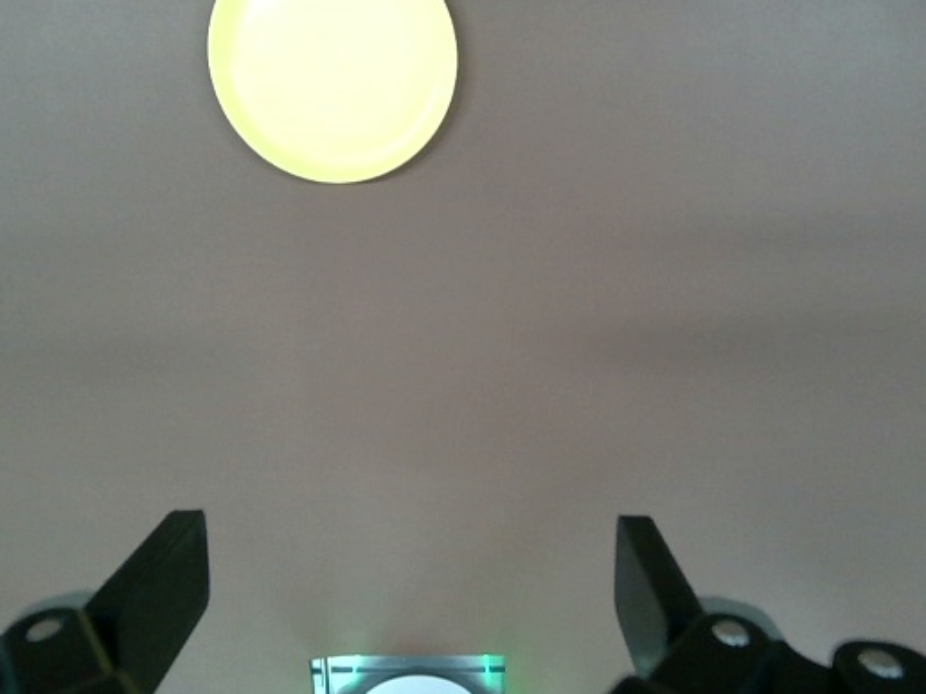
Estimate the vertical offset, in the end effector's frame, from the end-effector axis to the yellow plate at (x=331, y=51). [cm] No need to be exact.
Up 19 centimetres.

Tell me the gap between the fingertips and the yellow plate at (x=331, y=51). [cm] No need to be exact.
About 44 centimetres.

